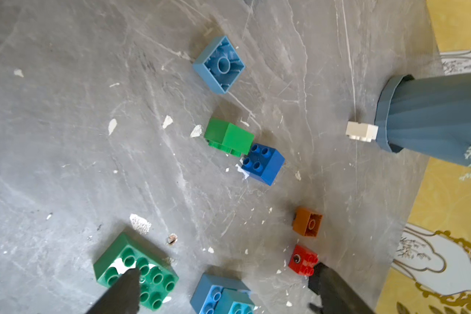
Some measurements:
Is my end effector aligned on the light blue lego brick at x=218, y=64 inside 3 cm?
no
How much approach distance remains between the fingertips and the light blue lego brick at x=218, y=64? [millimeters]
147 mm in the pointing direction.
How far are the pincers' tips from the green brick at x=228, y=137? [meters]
I estimate 0.127 m.
